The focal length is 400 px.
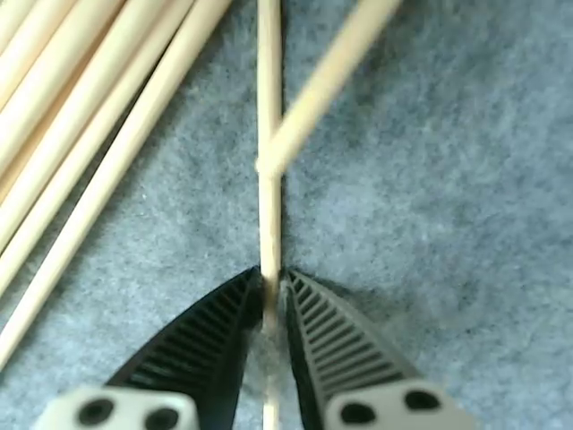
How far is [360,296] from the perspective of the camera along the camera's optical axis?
0.391 feet

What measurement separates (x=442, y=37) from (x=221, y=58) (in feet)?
0.160

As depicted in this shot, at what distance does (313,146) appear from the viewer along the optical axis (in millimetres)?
101

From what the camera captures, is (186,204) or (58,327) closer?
(186,204)

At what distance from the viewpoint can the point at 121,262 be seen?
11.9cm

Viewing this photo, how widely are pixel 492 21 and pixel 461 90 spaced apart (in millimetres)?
15

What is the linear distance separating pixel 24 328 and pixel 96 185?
0.061 metres

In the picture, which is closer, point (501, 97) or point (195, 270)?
point (501, 97)

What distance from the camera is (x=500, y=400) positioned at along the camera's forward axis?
135 mm

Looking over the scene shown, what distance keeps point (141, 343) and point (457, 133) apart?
0.113 metres

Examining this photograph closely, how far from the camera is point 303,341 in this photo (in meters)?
0.094

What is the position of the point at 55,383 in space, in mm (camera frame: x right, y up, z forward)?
(-82, -61, 144)

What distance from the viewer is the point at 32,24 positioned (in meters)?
0.088

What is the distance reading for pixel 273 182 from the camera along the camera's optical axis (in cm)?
10.3

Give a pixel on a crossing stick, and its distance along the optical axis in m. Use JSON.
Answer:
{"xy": [327, 86], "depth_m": 0.078}

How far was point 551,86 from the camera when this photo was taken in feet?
0.297

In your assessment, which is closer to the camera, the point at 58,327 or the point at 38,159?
the point at 38,159

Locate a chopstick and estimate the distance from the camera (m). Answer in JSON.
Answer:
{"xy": [269, 215], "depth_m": 0.106}

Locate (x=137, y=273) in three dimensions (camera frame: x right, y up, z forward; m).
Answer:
(-0.044, -0.018, 0.120)
